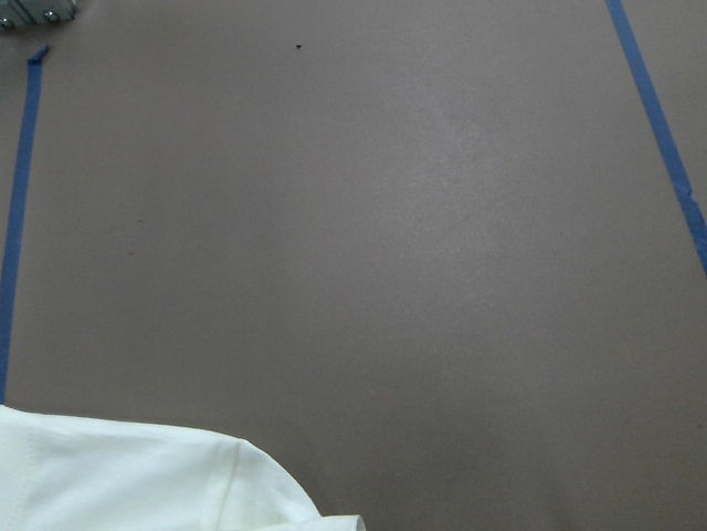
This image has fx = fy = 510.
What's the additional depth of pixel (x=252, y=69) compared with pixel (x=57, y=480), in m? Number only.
0.087
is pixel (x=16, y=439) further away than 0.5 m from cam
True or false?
False
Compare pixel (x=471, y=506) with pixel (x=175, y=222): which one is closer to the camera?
pixel (x=471, y=506)
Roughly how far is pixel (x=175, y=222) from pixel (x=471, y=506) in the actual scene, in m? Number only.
0.227
